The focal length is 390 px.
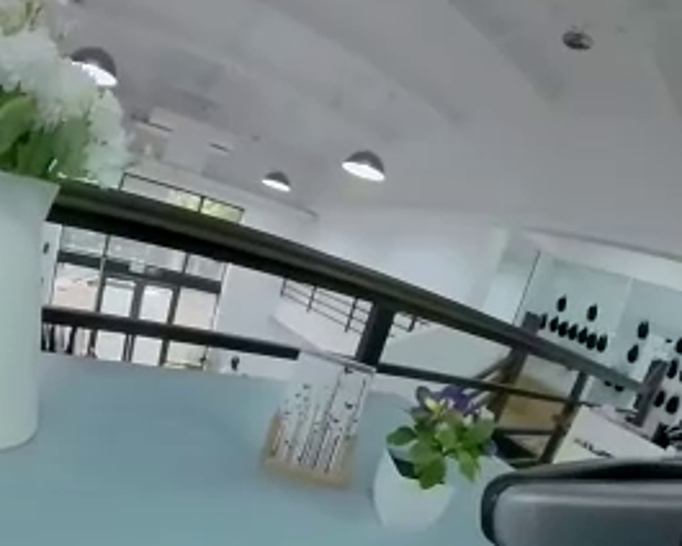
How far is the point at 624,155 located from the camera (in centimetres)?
301.2

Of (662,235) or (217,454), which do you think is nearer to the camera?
(217,454)

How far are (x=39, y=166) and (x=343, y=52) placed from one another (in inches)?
166.37

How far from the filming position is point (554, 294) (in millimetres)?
4429

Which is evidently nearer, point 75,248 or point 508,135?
point 508,135

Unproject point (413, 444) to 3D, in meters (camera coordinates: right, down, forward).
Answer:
(0.070, 0.163, 0.343)

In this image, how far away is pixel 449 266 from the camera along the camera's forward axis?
4555mm

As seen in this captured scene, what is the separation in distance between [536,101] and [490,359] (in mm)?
2572

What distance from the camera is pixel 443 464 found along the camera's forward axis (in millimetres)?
327

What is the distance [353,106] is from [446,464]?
186.77 inches

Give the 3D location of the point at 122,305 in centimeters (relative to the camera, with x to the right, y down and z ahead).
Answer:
(-337.8, 36.7, 565.5)

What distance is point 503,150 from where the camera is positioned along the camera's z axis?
397.7 cm

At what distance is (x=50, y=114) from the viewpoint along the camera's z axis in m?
0.25

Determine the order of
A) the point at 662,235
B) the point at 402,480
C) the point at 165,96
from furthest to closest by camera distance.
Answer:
the point at 165,96 > the point at 662,235 > the point at 402,480

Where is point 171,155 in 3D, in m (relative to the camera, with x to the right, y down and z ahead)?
(-2.349, -1.709, 5.384)

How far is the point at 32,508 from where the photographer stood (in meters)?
0.22

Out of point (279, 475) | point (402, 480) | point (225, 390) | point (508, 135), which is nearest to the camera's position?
point (402, 480)

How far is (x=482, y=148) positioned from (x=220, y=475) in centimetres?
443.7

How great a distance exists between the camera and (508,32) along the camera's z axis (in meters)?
3.00

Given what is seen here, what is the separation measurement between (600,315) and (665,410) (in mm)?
1279

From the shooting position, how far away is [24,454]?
0.28 m

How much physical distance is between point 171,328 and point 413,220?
4.46m

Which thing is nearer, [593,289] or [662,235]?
[662,235]
